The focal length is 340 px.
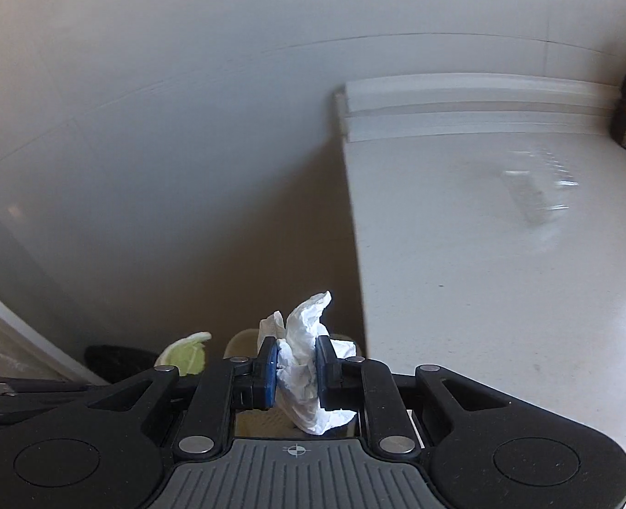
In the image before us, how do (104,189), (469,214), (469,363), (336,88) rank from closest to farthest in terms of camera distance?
(469,363) < (469,214) < (336,88) < (104,189)

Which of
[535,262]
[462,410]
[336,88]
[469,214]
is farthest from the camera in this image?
[336,88]

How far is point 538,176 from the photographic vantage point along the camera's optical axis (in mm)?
271

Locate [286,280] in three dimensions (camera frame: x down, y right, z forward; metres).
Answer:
(0.041, -0.043, 0.545)

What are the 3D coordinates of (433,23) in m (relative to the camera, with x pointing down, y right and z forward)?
(-0.218, 0.115, 0.257)

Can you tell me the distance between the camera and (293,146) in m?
0.366

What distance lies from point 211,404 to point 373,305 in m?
0.162

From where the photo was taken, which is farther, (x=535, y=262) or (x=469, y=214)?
(x=469, y=214)

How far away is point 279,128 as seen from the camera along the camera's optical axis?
13.71 inches

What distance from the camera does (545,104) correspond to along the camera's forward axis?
0.981ft

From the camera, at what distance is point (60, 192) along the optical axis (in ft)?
1.282

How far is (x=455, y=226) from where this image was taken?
248 mm

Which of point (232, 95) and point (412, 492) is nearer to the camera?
point (412, 492)

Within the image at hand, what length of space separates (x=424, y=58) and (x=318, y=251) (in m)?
0.298

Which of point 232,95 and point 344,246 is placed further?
point 344,246

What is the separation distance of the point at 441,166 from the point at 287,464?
0.980 ft

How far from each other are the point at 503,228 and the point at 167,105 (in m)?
0.339

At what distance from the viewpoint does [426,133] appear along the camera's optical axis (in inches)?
12.97

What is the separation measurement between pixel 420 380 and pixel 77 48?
40.3cm

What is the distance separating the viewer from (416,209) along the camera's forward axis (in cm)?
26.6

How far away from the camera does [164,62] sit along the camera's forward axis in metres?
0.280

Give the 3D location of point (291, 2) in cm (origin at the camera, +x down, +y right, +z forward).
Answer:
(-22.4, -1.7, 24.6)

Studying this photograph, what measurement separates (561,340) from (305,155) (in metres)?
0.309
